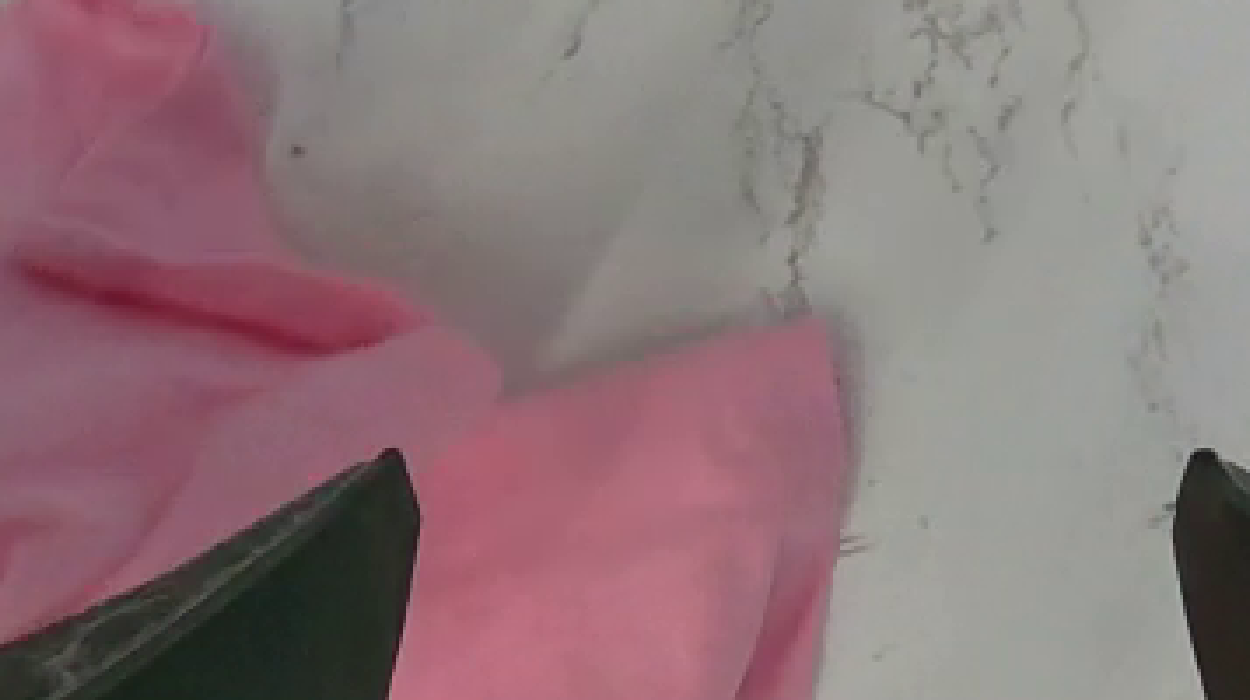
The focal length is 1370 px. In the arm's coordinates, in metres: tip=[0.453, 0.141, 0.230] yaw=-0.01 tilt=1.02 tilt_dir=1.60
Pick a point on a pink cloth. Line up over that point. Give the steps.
Pink cloth: pixel (15, 376)
Spot straight below the gripper: (849, 513)
Offset right in the picture ~ -0.183 m
Offset up in the picture ~ 0.031 m
Picture right, in the arm's axes = (cos(yaw), sin(yaw)) = (cos(-0.01), sin(-0.01)) = (1.000, -0.010)
Picture up, in the arm's axes = (-sin(yaw), cos(yaw)) = (0.010, 1.000)
Move = offset right * picture right + offset up * picture up = -0.183 * (1.000, -0.010) + 0.031 * (0.010, 1.000) = (-0.183, 0.033) m
New position = tip + move = (0.453, 0.141) + (-0.183, 0.033) = (0.270, 0.174) m
Length of the move = sqrt((-0.183)**2 + 0.033**2) = 0.186 m
Already lined up (within 0.02 m)? 0.186 >= 0.02, so no
